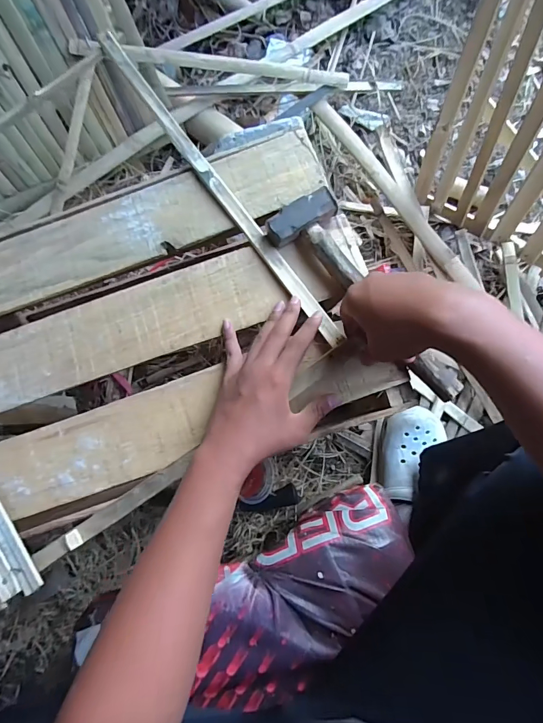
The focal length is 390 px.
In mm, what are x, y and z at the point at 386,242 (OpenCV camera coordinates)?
(240, -249, 811)

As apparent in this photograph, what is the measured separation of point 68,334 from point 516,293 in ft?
2.434

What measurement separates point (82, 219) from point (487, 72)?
2.008 ft

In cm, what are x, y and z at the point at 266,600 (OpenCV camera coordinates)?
(-0.6, 29.1, 48.3)

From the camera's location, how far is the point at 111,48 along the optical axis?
1.652ft

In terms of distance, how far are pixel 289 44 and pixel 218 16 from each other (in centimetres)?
19.0

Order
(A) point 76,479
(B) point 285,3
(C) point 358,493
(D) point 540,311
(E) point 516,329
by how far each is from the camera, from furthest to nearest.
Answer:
(B) point 285,3
(D) point 540,311
(C) point 358,493
(A) point 76,479
(E) point 516,329

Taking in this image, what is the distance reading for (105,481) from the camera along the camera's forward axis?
446 millimetres

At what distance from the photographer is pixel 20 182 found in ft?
2.775

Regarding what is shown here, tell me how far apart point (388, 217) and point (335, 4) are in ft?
1.851

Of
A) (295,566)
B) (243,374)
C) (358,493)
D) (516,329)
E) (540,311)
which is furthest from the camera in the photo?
(540,311)

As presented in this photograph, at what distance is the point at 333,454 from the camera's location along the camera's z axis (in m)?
0.742

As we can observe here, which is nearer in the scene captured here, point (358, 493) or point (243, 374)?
point (243, 374)

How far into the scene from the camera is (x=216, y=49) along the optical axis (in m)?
0.897

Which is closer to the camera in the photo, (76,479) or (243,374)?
(243,374)

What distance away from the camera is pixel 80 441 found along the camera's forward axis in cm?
45.8

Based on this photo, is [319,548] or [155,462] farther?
[319,548]

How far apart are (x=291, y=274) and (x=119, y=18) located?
0.657m

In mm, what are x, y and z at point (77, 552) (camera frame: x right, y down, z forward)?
(-354, 350, 729)

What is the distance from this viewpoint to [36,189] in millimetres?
857

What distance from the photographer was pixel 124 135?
33.07 inches

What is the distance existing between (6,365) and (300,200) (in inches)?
15.65

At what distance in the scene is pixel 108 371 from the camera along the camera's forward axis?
459 millimetres
